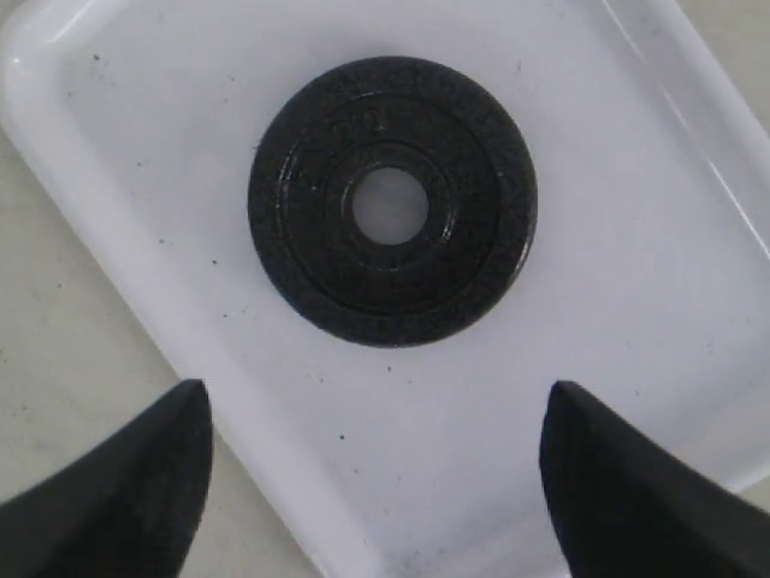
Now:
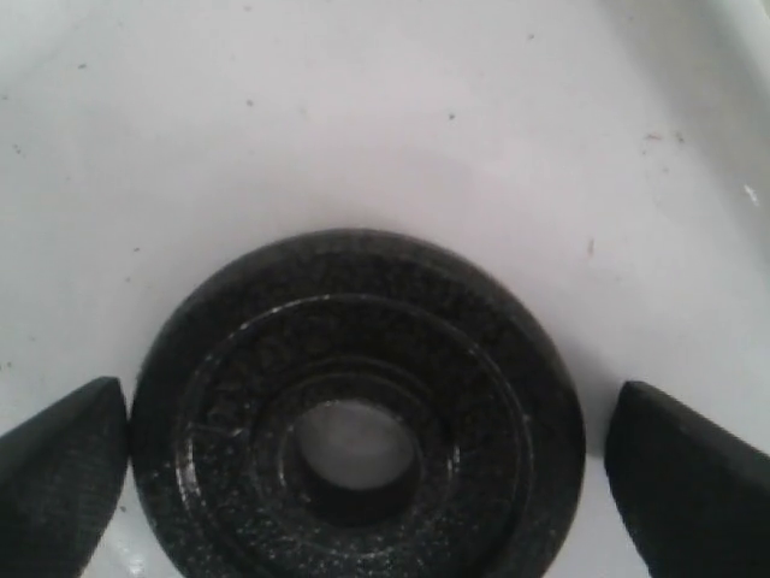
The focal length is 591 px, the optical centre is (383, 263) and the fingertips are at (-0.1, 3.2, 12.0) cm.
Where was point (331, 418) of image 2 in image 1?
[373, 193]
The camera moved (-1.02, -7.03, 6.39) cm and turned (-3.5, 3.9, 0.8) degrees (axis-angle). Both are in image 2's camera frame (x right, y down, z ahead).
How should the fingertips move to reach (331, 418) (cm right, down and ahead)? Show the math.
Same point in image 1: (373, 193)
Lens distortion: small
Without the rotation = (373, 193) rotated by (3.5, -3.9, -0.8) degrees = (331, 156)
Shift in y = 156 - 418 = -262 px
Pixels from centre = 156 - 263 = -107 px
Depth = (focal length * move down - pixels from centre * move ahead) / shift = (591 * (-7.03) - (-107) * 6.39) / (-262) = (-4154.73 - (-683.73)) / (-262) = -3471 / (-262) = 13.2 cm
Right of the camera = (x - centre x) * depth / focal length = (331 - 383) * 13.2 / 591 = -1.2 cm
Down from the camera = (y - centre y) * depth / focal length = (418 - 263) * 13.2 / 591 = 3.5 cm
Offset = (right, down, depth) - fingertips = (-1.2, 3.5, 13.2) - (-0.1, 3.2, 12.0) = (-1.1, 0.3, 1.2) cm
If I closed now, would that point be between the fingertips? maybe
